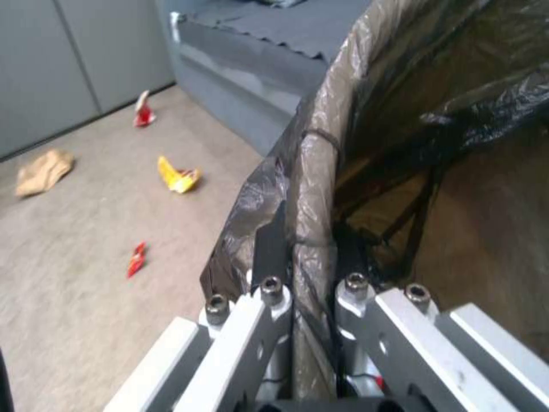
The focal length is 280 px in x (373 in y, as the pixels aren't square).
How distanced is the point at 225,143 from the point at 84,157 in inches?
24.23

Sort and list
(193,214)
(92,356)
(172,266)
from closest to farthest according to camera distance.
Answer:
(92,356), (172,266), (193,214)

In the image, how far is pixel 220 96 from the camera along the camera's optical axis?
3.557ft

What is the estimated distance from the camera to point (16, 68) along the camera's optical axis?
3.877 feet

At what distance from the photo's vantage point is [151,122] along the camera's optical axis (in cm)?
129.1

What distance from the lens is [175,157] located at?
1.057m

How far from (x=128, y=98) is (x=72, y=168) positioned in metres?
0.475

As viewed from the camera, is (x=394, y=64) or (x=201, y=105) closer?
(x=394, y=64)

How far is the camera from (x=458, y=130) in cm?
18.5

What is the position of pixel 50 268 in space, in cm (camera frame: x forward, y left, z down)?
(76.8, 61.4, 11.9)

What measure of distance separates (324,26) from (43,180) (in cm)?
108.5

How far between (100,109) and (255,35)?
3.521 feet

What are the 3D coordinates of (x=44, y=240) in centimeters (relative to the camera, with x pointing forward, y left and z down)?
(85.2, 69.8, 6.9)

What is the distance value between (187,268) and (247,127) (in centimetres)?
45.9

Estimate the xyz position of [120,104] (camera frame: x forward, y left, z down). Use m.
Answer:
(1.461, 0.794, -0.414)

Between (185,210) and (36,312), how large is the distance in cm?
39.6

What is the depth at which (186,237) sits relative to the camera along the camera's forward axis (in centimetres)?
75.5

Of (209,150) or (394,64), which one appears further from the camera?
(209,150)

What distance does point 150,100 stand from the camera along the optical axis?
1468 millimetres

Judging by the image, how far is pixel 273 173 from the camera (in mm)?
171

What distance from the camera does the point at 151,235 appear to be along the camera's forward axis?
79.1 cm

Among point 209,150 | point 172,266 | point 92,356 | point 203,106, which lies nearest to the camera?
point 92,356

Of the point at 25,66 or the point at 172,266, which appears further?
the point at 25,66
